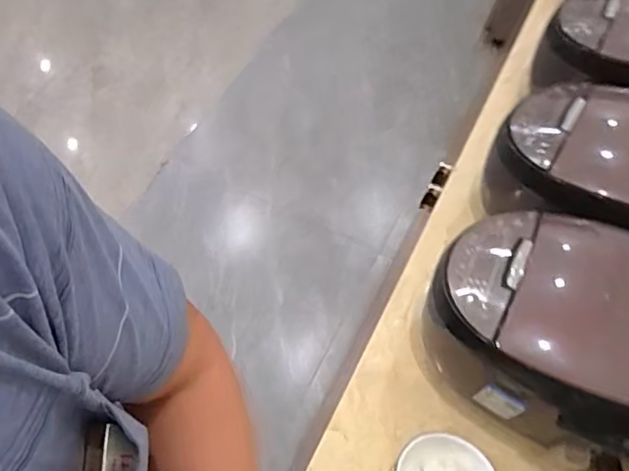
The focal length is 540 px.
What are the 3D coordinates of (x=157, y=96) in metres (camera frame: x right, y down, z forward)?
(-0.560, -0.482, 1.879)

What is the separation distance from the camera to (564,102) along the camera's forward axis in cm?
79.8

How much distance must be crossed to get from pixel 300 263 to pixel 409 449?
110.0 cm

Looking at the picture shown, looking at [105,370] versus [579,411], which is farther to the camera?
[579,411]

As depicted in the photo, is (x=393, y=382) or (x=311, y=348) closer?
(x=393, y=382)

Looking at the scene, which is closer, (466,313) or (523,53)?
(466,313)

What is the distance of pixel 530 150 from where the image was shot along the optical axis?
769mm

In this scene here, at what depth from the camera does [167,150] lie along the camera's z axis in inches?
75.42

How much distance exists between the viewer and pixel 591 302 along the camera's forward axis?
2.531 feet

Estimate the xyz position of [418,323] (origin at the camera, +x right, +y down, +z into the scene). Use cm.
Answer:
(13.3, 12.3, 76.6)

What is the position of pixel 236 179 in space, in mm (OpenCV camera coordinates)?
(-273, -182, 1813)

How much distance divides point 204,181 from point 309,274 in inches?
18.90

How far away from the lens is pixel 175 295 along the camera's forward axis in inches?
13.44

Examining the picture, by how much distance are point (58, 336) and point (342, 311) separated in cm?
144.4

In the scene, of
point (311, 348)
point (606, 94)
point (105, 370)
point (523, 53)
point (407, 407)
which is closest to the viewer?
point (105, 370)

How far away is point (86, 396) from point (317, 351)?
1367 millimetres

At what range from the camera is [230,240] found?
68.04 inches

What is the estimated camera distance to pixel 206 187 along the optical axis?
5.921 feet

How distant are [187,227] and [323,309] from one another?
503mm

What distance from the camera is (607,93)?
83.3 cm

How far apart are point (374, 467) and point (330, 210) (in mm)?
1190

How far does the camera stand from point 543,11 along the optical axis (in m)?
1.191

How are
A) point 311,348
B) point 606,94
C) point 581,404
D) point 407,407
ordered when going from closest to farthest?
point 581,404, point 407,407, point 606,94, point 311,348
